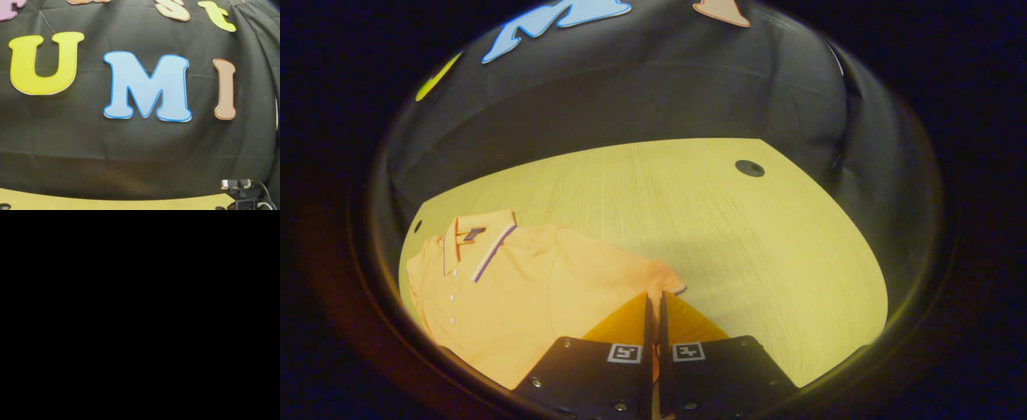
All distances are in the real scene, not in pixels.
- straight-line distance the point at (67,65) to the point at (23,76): 20.2 cm
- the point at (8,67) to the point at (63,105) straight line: 34.0 cm
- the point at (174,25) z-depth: 85.6 cm
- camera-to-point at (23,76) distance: 64.5 cm
